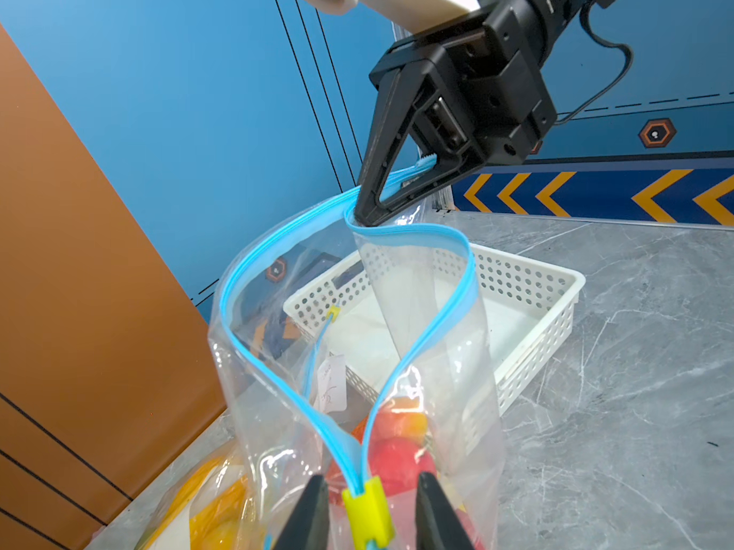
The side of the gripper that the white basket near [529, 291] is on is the right.
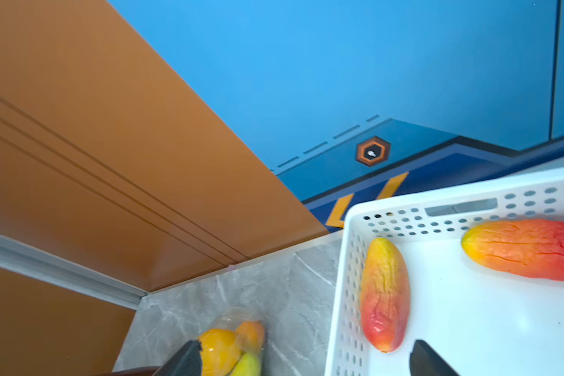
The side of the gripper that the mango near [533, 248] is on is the right.
